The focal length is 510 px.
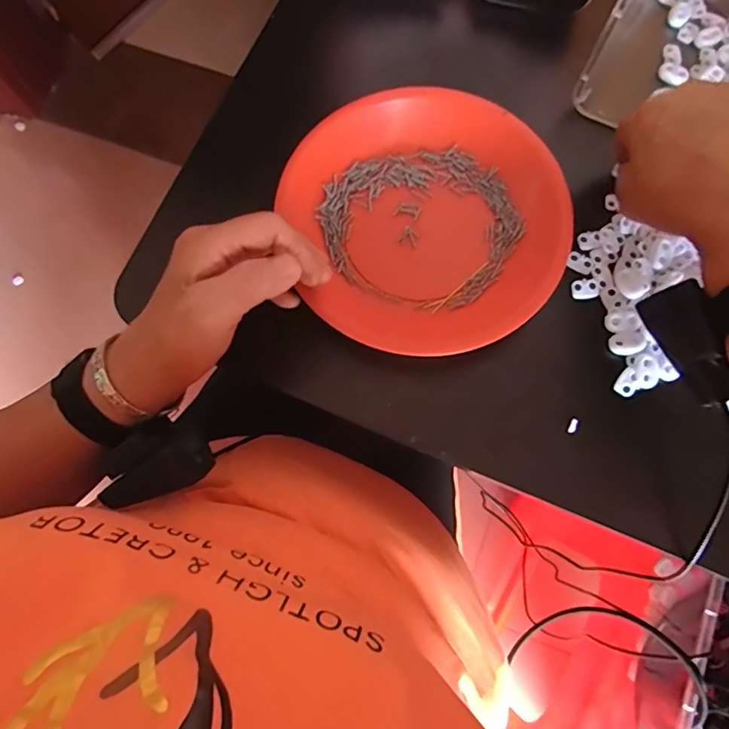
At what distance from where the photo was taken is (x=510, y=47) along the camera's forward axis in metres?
0.448

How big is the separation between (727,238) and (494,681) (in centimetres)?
31.7

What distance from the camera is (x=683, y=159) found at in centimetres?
27.0

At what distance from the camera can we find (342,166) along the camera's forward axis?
1.224ft

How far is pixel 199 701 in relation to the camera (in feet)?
0.587

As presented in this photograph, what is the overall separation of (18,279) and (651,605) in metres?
1.386

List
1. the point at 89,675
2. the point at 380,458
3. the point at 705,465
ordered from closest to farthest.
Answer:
the point at 89,675
the point at 705,465
the point at 380,458

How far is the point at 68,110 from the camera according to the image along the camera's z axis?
1.342 metres

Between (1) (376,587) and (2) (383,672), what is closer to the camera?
(2) (383,672)

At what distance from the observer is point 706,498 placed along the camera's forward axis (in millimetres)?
323

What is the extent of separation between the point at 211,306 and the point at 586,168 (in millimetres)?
319

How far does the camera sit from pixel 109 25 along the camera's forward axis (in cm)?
139.6

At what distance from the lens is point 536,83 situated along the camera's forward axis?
466 millimetres

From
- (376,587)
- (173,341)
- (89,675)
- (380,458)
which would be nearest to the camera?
(89,675)

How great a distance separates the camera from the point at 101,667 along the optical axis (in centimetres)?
18.5

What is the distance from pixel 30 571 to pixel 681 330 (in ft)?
1.113

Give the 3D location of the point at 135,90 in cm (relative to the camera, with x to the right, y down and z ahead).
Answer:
(-61.9, -73.9, 136.8)

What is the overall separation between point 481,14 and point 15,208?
1339 mm

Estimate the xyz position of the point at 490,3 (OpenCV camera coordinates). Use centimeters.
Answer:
(10.2, -29.2, 41.0)

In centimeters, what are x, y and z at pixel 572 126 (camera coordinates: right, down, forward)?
(16.5, -18.8, 40.1)

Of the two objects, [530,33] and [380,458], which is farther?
[380,458]

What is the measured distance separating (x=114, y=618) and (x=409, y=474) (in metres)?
0.365
